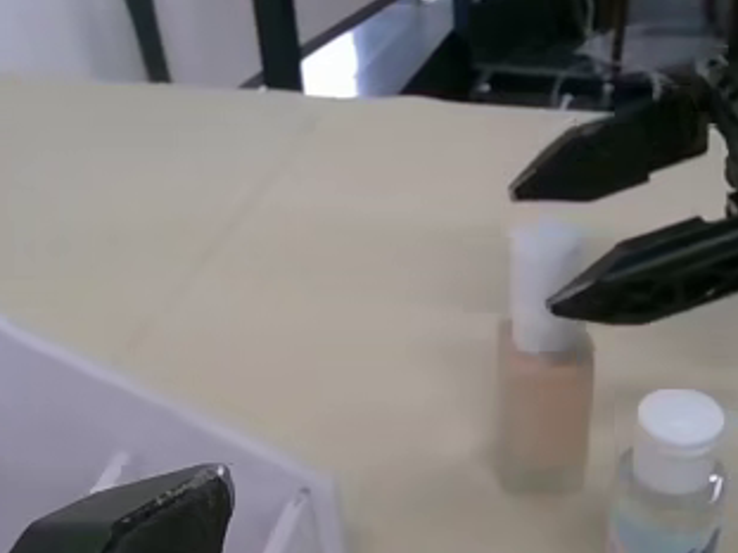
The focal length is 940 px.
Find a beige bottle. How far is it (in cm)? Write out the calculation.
Pixel: (544, 350)
Edges: (498, 356), (591, 358)
Apparent size = sqrt((591 - 498)^2 + (358 - 356)^2) = 93 px
Physical size: about 3.4 cm
Depth = focal length * physical size / apparent size = 940 * 3.4 / 93 = 34.4 cm
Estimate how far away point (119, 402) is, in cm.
26.5
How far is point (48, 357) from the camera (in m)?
0.26
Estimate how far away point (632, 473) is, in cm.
26.1
